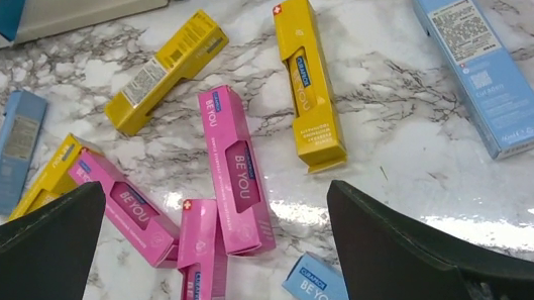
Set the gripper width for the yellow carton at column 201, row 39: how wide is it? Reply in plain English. The yellow carton at column 201, row 39 is roughly 3.8 cm across.
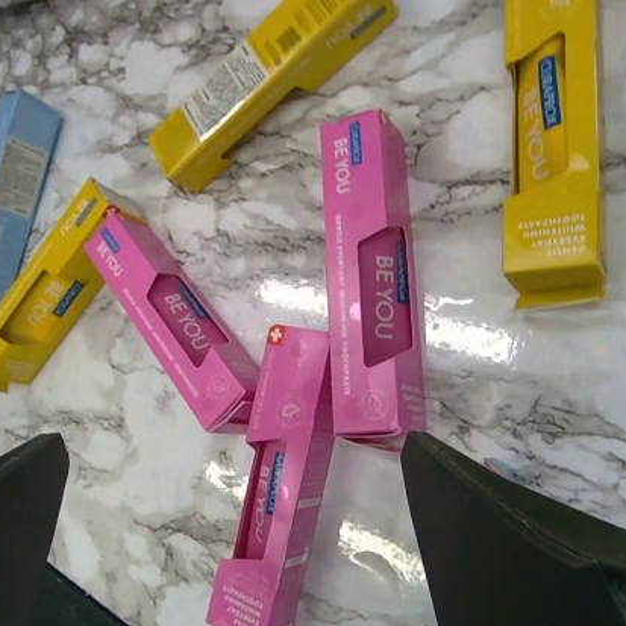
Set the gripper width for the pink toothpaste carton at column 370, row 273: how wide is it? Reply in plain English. The pink toothpaste carton at column 370, row 273 is roughly 4.5 cm across.
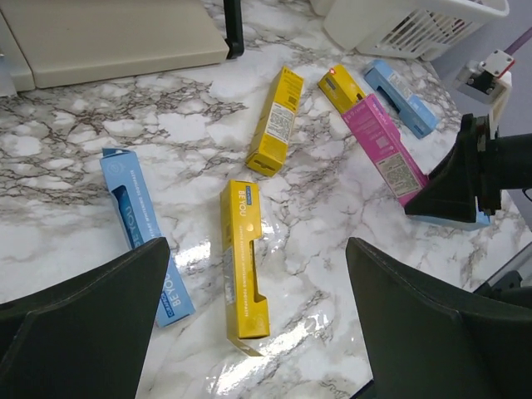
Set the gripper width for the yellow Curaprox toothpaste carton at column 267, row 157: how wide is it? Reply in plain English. The yellow Curaprox toothpaste carton at column 267, row 157 is roughly 4.3 cm across.
